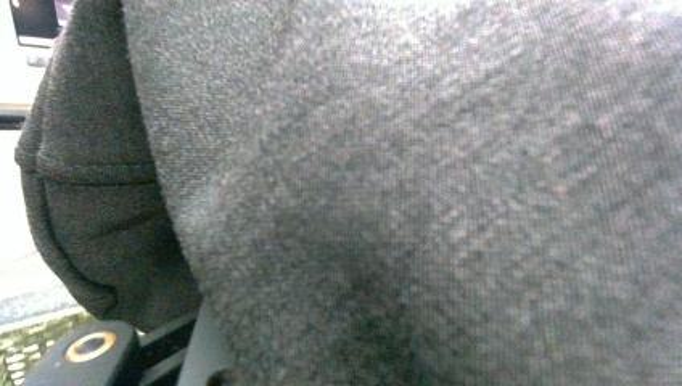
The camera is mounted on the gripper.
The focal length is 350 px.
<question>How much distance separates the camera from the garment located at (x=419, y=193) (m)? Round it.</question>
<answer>Close to 0.05 meters.</answer>
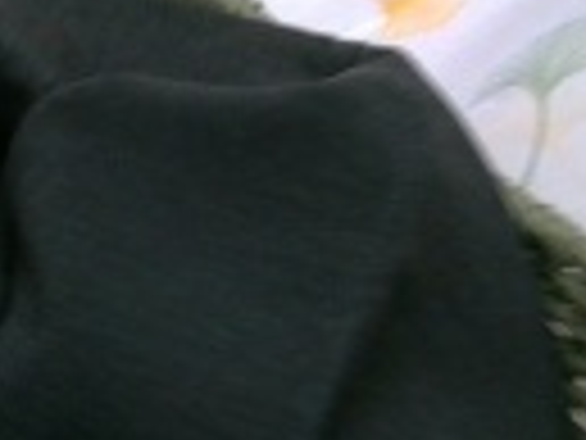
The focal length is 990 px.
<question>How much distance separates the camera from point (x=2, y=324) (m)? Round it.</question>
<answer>Close to 0.14 meters.</answer>
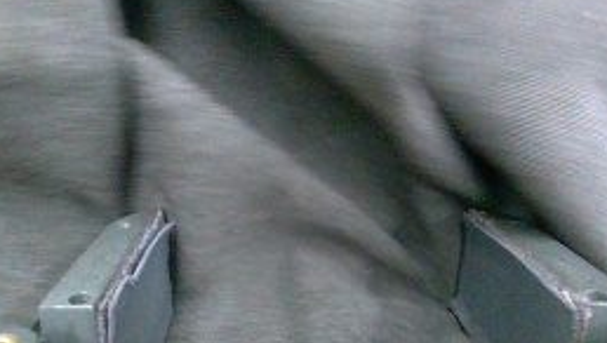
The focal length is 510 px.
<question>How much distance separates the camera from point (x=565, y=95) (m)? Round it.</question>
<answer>Close to 0.09 meters.</answer>
